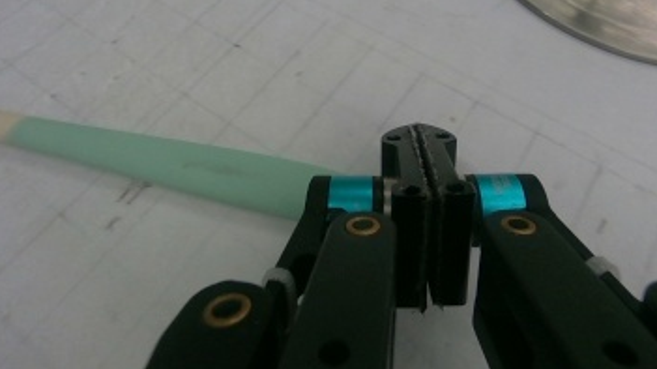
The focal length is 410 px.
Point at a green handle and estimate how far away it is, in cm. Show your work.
Position in the image: (165, 158)
Edge pixels: (144, 180), (154, 136)
Size in the image = √((154 - 144)² + (180 - 136)²) = 45 px
Actual size ≈ 1.4 cm
Depth = focal length · actual size / size in the image = 410 · 1.4 / 45 = 12.8 cm
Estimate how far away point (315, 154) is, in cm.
11.8
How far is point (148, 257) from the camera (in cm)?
10.6
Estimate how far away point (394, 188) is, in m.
0.075
